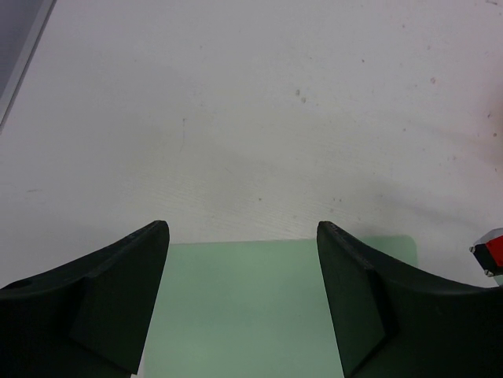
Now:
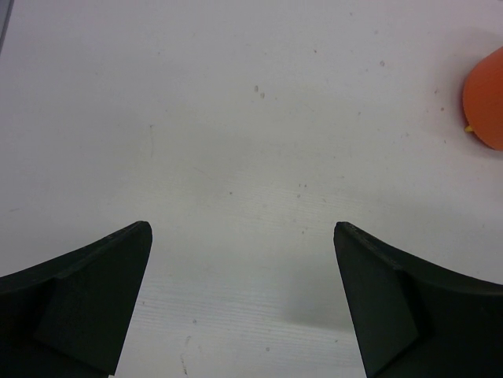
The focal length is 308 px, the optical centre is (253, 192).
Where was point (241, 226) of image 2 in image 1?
[267, 236]
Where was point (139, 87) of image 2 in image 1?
[177, 79]
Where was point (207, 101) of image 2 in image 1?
[245, 101]
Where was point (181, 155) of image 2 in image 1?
[212, 153]
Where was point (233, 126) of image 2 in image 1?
[270, 129]
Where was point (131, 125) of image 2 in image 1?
[164, 117]
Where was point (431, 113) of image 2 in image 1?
[482, 137]
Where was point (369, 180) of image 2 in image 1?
[409, 202]
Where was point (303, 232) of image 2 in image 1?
hidden
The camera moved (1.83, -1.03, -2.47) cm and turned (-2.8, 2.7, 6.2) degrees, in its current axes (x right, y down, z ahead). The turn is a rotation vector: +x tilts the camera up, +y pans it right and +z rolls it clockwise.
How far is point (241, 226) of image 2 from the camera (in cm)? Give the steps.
Same point in image 1: (267, 236)
Lens distortion: small
With the camera's turn undone = (267, 236) rotated by (2.8, -2.7, -6.2) degrees = (256, 220)
Disparity in x = 256 − 241 = 15 px
Pixels from centre = 256 − 253 = 3 px
Depth = (focal length × move right − pixels from centre × move ahead) / disparity = (308 × 1.83 − 3 × (-2.47)) / 15 = (563.64 − (-7.41)) / 15 = 571.05 / 15 = 38.1 cm
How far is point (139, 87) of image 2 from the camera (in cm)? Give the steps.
Same point in image 1: (177, 79)
Lens distortion: small
With the camera's turn undone = (177, 79) rotated by (2.8, -2.7, -6.2) degrees = (147, 70)
Disparity in y = 70 − 87 = -17 px
Pixels from centre = 70 − 192 = -122 px
Depth = (focal length × move down − pixels from centre × move ahead) / disparity = (308 × (-1.03) − (-122) × (-2.47)) / (-17) = (-317.24 − 301.34) / (-17) = -618.58 / (-17) = 36.4 cm
